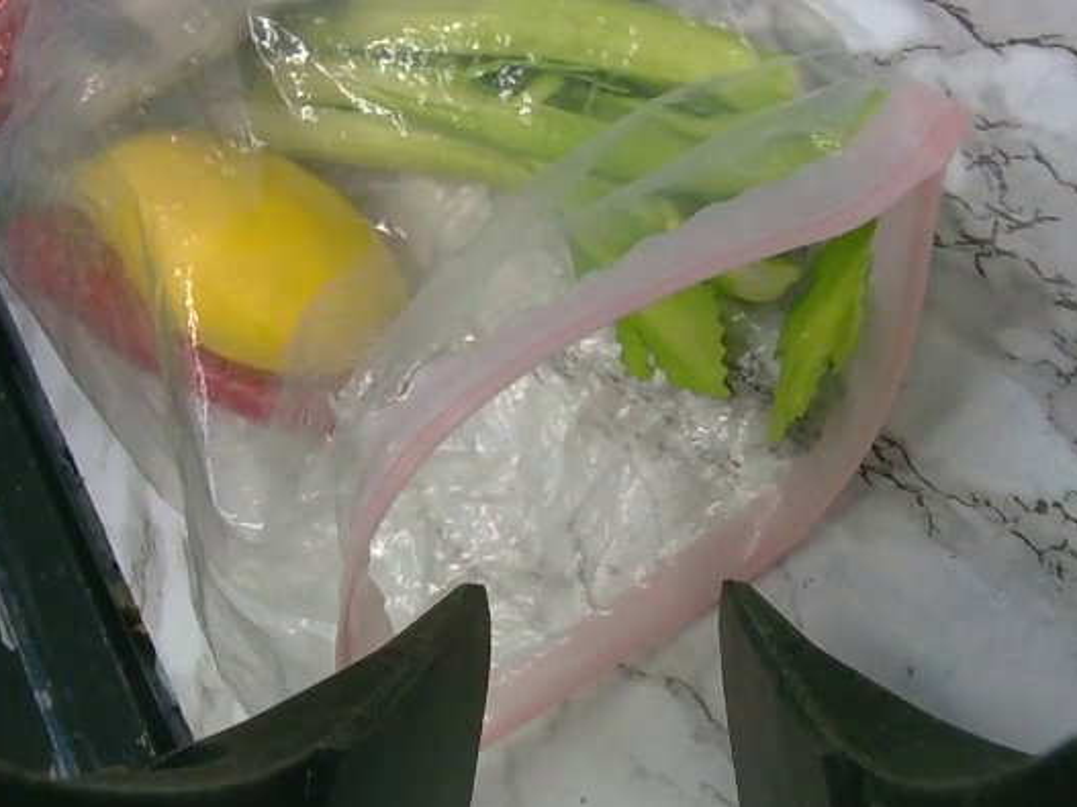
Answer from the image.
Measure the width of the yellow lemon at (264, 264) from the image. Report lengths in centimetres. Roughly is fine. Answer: 6 cm
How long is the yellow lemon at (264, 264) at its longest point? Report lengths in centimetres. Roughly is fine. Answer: 9 cm
